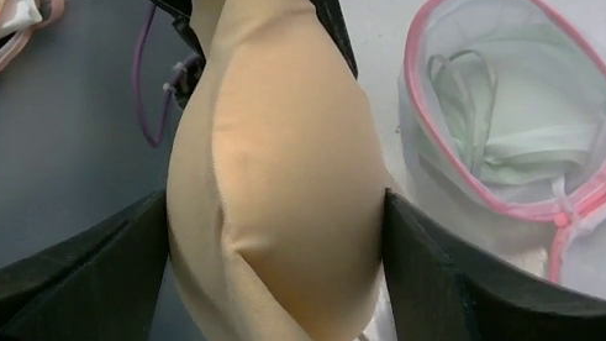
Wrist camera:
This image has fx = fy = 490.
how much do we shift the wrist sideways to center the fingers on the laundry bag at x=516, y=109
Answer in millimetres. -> right by 175 mm
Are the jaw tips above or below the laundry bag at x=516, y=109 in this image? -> below
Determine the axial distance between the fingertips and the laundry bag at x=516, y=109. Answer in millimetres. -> ~174 mm
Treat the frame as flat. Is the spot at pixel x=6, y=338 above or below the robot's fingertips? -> below
